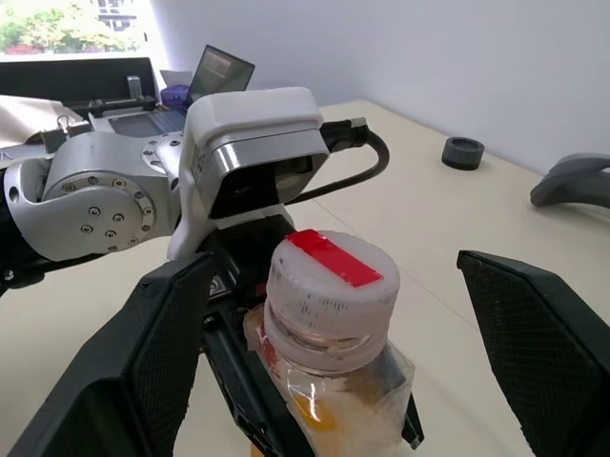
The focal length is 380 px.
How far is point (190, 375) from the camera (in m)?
0.080
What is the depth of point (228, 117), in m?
0.127
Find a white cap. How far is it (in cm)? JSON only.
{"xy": [312, 300], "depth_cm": 10.1}
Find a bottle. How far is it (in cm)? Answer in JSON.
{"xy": [316, 333], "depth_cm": 10.4}
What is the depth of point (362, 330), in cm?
10.3
